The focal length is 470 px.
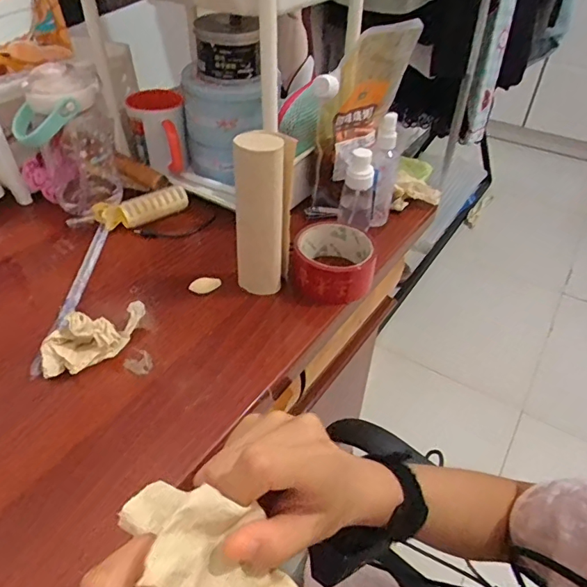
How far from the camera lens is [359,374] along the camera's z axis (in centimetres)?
99.5

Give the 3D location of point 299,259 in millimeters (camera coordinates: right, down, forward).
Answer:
(6, -36, 493)

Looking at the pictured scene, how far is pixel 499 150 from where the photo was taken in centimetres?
221.1

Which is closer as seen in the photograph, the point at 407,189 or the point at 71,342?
the point at 71,342

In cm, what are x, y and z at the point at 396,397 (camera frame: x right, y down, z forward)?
(31.1, 31.3, 142.6)

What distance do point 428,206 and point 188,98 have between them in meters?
0.351

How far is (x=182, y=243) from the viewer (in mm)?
569

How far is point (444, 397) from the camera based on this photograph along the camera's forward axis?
1385mm

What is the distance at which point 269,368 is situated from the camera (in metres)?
0.441

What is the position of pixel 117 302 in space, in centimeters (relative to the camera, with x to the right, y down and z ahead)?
(-18.0, 0.9, 48.5)

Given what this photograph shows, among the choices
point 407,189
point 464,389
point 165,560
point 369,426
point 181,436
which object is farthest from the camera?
point 464,389

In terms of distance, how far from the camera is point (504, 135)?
2339 millimetres

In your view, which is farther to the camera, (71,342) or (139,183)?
(139,183)

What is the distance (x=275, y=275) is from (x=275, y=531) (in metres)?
0.322

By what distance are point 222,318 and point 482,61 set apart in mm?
1107

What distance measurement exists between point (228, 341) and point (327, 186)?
0.262 metres

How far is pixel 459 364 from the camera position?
5.300 ft

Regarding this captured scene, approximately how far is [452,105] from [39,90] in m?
1.078

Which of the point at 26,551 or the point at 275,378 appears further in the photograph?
the point at 275,378

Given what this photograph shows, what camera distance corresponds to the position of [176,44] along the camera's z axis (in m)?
0.917

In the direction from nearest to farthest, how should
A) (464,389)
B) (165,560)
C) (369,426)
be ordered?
(165,560)
(369,426)
(464,389)

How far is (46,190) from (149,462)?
1.328 ft

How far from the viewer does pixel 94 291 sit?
49.1cm
